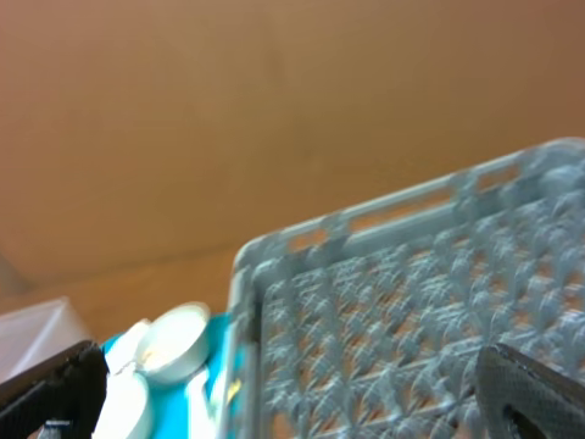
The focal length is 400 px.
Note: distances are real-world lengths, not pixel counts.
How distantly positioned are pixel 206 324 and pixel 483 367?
0.513 metres

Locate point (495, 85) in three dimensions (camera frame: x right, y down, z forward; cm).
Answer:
(30.1, -19.8, 58.4)

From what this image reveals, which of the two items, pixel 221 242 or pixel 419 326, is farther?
pixel 221 242

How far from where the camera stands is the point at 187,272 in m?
0.809

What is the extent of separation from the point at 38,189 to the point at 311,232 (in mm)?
605

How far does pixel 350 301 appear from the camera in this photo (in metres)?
0.548

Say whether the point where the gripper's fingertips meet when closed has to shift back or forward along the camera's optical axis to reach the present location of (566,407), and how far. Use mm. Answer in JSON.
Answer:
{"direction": "back", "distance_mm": 29}

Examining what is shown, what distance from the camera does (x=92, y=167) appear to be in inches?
30.01

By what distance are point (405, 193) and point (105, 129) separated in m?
0.536

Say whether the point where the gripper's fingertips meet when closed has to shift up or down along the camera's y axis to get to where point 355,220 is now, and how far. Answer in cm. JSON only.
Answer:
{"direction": "up", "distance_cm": 3.4}

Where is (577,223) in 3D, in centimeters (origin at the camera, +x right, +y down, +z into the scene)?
(35.6, 0.5, 49.3)

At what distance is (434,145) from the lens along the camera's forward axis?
2.121 ft

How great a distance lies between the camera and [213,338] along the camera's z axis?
1.970ft

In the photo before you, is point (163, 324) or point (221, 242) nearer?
point (163, 324)

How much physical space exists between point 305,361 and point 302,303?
0.327 feet

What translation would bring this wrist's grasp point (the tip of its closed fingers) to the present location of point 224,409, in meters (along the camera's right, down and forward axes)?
(-0.063, 0.144, 0.276)

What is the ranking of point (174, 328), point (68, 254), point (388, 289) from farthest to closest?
point (68, 254), point (174, 328), point (388, 289)

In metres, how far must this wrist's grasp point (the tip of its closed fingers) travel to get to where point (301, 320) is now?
0.469

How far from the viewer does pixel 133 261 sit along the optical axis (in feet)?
2.929

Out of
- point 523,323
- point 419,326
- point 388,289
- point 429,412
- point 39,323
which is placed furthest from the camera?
point 39,323

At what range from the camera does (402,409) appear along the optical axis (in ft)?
1.315

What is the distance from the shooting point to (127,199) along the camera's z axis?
79.5 centimetres

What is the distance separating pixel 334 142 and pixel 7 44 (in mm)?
569

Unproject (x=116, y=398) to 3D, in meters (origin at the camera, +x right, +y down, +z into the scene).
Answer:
(-0.239, 0.243, 0.533)

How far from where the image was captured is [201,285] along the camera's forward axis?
748 millimetres

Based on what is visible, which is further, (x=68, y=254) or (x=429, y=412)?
(x=68, y=254)

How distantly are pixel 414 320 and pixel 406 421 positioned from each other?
128 millimetres
